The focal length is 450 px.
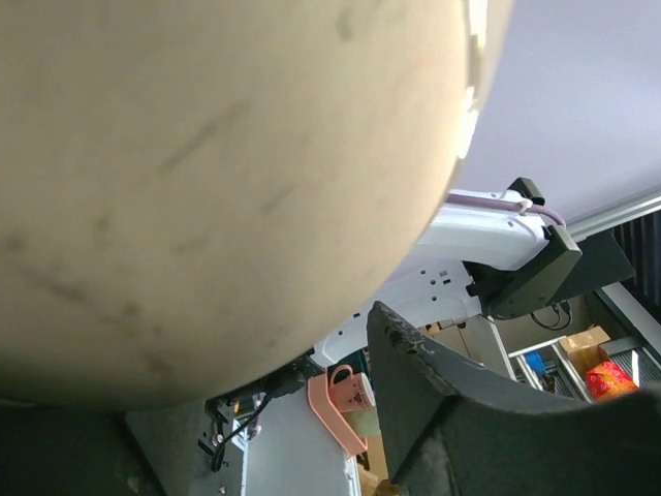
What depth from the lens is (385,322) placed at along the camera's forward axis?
0.122 metres

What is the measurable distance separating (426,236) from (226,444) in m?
0.360

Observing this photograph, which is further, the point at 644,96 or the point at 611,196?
the point at 611,196

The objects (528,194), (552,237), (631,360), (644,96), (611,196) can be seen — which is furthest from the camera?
(631,360)

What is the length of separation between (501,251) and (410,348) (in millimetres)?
342

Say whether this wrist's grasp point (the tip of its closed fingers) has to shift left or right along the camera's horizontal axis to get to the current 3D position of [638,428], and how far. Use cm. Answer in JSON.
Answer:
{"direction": "right", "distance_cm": 4.0}

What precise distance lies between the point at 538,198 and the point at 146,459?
444mm

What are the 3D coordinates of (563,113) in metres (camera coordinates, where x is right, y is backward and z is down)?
(0.371, -0.740, -0.216)

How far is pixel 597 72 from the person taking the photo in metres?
0.705

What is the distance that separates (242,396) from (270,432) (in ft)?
0.474

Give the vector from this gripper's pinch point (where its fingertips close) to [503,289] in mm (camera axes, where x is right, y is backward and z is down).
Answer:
(184, -304, 21)

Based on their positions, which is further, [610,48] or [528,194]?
[610,48]

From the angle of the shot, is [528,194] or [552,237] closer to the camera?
[552,237]

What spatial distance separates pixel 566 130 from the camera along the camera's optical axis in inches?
29.85

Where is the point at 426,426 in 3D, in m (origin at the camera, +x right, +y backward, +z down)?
(0.018, -0.084, 0.033)

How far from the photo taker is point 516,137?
0.758 meters

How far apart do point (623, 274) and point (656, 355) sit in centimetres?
362.8

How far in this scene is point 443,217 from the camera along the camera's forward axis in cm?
37.1

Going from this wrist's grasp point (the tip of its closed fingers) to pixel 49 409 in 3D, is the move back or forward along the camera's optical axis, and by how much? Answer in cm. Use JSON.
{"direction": "back", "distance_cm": 9.5}

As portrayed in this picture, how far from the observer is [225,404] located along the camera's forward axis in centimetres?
55.3

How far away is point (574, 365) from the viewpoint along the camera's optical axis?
3800mm

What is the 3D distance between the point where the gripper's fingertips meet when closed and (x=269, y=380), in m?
0.391

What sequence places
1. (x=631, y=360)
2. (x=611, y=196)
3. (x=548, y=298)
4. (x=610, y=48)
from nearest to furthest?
(x=548, y=298) < (x=610, y=48) < (x=611, y=196) < (x=631, y=360)

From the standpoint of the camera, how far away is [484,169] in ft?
2.587

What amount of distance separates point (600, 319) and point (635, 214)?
404.8 cm

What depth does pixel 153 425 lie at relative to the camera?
0.082 metres

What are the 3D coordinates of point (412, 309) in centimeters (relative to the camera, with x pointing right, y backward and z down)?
(8.8, -49.3, 6.7)
